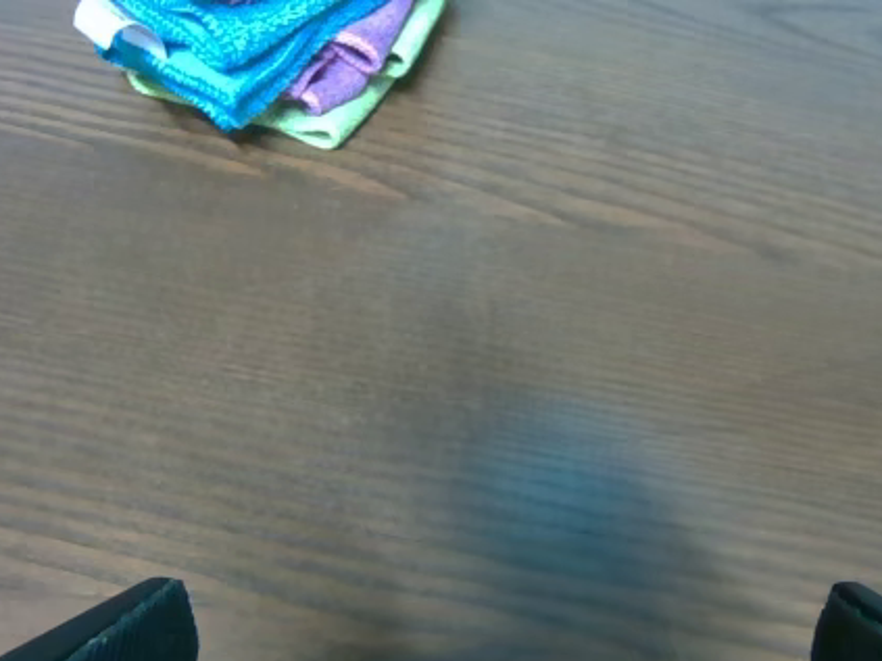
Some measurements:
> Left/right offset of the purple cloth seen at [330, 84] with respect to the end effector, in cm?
I'd say 7.3 cm to the left.
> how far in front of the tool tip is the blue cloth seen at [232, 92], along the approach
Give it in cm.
Approximately 21.1 cm.
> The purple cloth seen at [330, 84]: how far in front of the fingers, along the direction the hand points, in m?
About 0.249 m along the axis.
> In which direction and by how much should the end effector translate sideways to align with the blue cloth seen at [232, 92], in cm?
10.3 cm to the left, approximately.
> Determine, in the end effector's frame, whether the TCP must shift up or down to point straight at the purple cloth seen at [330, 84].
The gripper should go up.
